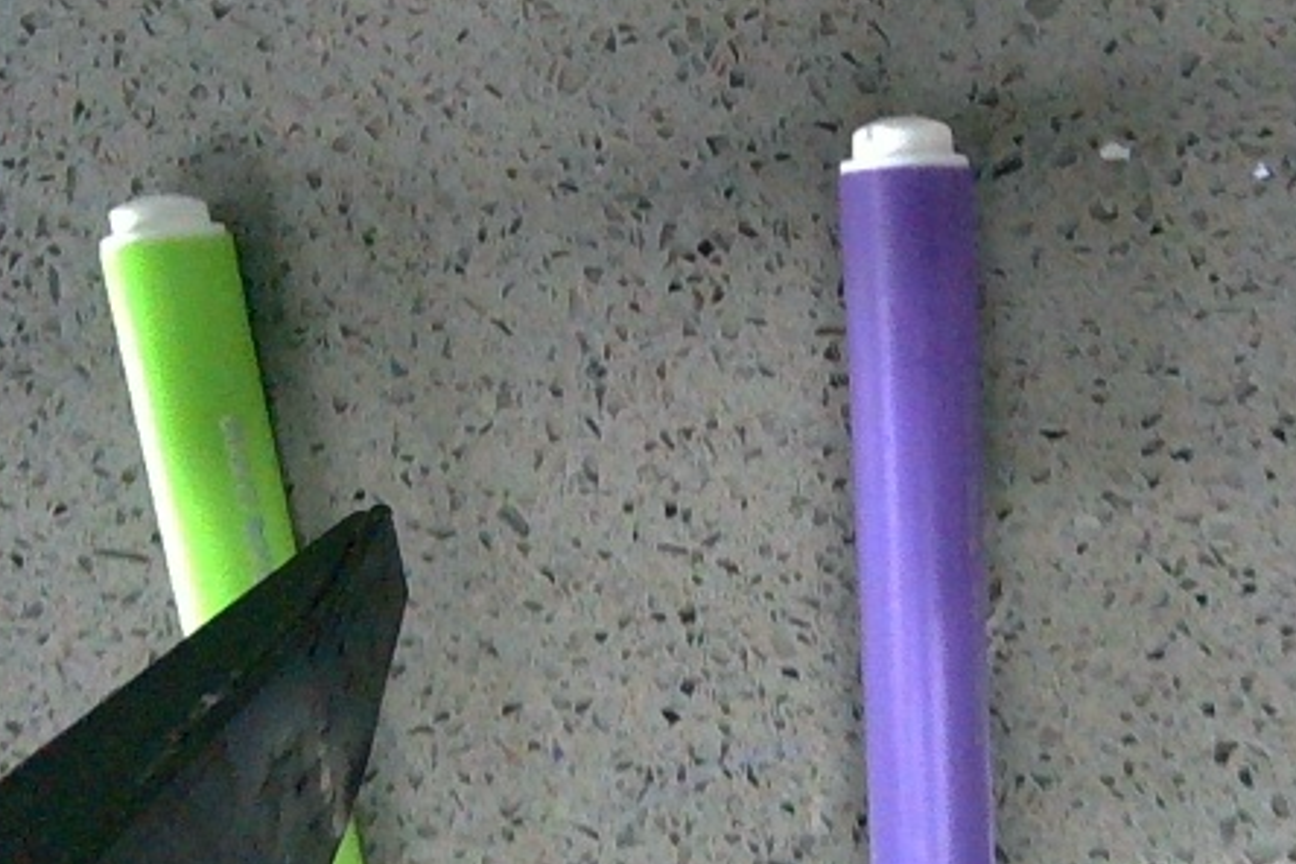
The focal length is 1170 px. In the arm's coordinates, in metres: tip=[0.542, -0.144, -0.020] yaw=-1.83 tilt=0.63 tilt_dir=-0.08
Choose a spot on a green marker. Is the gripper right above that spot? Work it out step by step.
Green marker: at (170, 261)
Where the gripper would land: (858, 525)
Error right in the image ≈ -0.085 m
Error up in the image ≈ 0.030 m
Image right, in the arm's axes = (cos(yaw), sin(yaw)) = (cos(-1.83), sin(-1.83)) = (-0.256, -0.967)
Image up, in the arm's axes = (-sin(yaw), cos(yaw)) = (0.967, -0.256)
Move = error right · image right + error up · image up = -0.085 · (-0.256, -0.967) + 0.030 · (0.967, -0.256) = (0.051, 0.075) m
Goal = tip + move = (0.542, -0.144) + (0.051, 0.075) = (0.593, -0.069) m
Distance to move = √(0.051² + 0.075²) = 0.091 m
Lined up (within 0.02 m)? 0.091 ≥ 0.02, so no
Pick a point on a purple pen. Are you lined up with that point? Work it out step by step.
Purple pen: at (909, 226)
Where the gripper would land: (858, 525)
Error right in the image ≈ 0.005 m
Error up in the image ≈ 0.035 m
Image right, in the arm's axes = (cos(yaw), sin(yaw)) = (cos(-1.83), sin(-1.83)) = (-0.256, -0.967)
Image up, in the arm's axes = (-sin(yaw), cos(yaw)) = (0.967, -0.256)
Move = error right · image right + error up · image up = 0.005 · (-0.256, -0.967) + 0.035 · (0.967, -0.256) = (0.033, -0.014) m
Goal = tip + move = (0.542, -0.144) + (0.033, -0.014) = (0.575, -0.158) m
Distance to move = √(0.033² + (-0.014)²) = 0.036 m
Lined up (within 0.02 m)? 0.036 ≥ 0.02, so no
